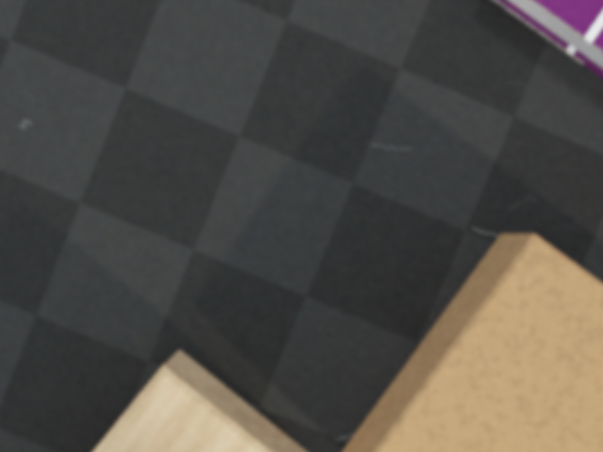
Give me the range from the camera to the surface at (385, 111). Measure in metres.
approx. 0.199 metres
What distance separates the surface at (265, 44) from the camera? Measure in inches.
approx. 7.8 inches
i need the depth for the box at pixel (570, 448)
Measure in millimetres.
approx. 170 millimetres
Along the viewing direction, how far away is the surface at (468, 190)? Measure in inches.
approx. 7.8 inches
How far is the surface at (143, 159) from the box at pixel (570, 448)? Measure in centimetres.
approx. 11.1 centimetres
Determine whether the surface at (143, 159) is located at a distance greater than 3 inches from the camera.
yes
